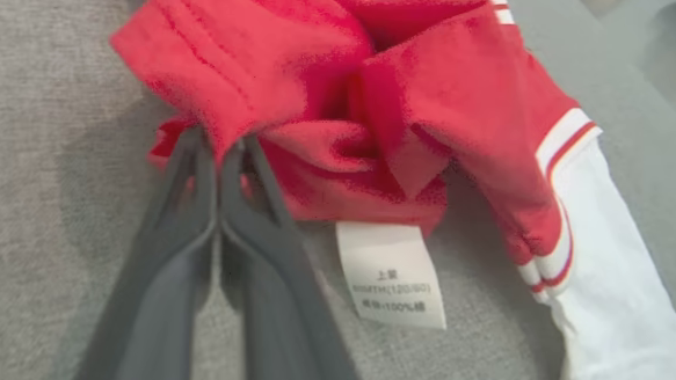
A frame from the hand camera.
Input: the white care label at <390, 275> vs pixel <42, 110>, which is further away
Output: That's the white care label at <390, 275>.
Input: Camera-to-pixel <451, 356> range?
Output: Its depth is about 20.0 centimetres.
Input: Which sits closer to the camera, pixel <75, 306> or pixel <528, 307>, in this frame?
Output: It's pixel <75, 306>.
